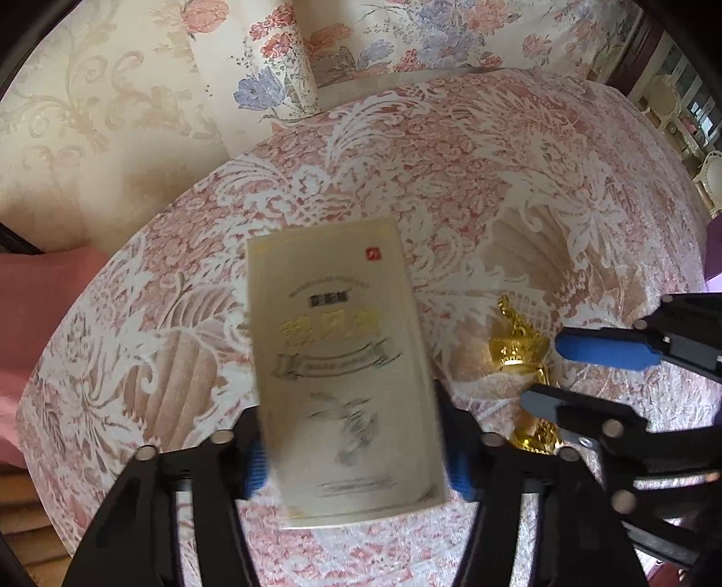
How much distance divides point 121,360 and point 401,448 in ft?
0.553

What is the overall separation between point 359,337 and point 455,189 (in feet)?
0.410

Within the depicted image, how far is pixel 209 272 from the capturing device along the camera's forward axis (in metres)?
0.138

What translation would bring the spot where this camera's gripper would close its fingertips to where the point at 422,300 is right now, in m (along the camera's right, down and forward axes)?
(0.033, -0.041, 0.004)

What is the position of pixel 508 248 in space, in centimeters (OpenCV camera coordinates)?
(8.8, -3.8, 14.2)

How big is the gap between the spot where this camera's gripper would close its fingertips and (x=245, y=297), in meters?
0.071

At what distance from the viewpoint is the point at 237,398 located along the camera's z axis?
123mm

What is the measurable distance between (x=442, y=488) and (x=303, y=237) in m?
0.090

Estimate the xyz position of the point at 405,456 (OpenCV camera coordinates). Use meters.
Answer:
(0.014, 0.040, 0.071)

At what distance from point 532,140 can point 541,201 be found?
0.243ft

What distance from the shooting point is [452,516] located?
0.354ft

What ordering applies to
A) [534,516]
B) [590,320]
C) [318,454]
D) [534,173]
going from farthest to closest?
[534,173]
[590,320]
[534,516]
[318,454]

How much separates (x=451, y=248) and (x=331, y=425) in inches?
4.39

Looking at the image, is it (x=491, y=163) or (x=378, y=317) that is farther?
(x=491, y=163)

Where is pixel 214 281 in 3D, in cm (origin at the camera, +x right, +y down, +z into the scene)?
(-7.7, -1.7, 13.7)

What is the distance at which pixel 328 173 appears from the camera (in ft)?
0.504

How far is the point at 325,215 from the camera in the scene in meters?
0.146

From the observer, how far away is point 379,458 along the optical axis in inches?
2.77

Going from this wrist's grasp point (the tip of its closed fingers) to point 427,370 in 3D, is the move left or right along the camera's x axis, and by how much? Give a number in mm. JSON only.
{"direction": "right", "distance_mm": 21}

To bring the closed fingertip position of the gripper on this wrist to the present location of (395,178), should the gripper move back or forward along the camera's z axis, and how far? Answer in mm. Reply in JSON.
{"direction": "forward", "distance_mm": 22}

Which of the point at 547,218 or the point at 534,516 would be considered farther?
the point at 547,218

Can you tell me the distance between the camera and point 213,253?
0.141 m

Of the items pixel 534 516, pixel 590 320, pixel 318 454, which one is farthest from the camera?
pixel 590 320

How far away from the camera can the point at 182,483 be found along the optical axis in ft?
0.191

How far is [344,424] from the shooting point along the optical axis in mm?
72

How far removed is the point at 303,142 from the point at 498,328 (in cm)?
16.8

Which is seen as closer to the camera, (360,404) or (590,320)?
(360,404)
